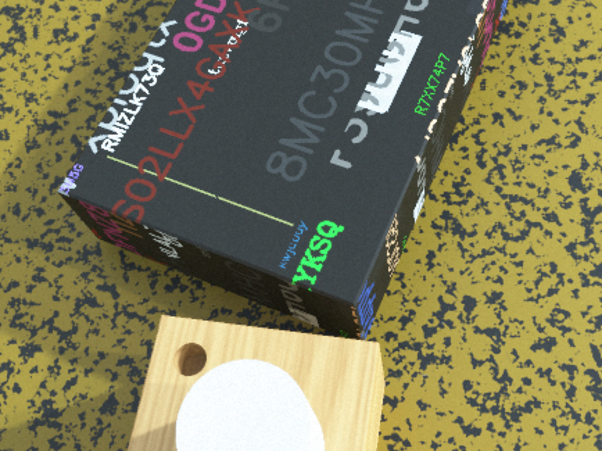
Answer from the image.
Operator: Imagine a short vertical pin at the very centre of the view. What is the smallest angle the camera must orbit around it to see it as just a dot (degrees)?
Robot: ~25°
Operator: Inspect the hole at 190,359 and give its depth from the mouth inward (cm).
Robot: ~1 cm
